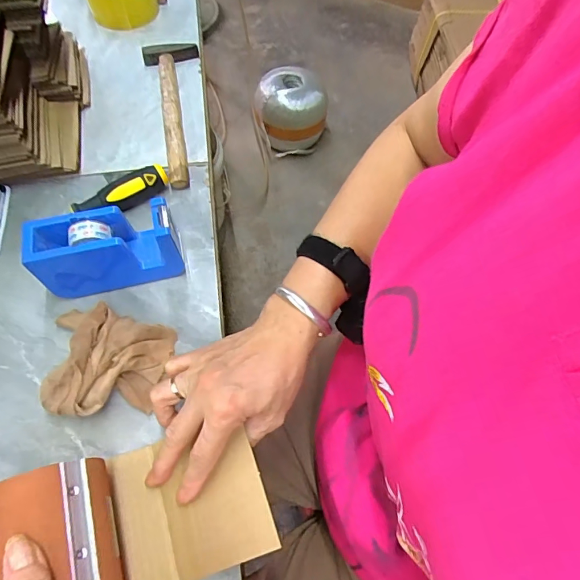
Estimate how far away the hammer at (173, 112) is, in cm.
52.6
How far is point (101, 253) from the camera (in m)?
0.378
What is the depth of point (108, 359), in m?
0.353
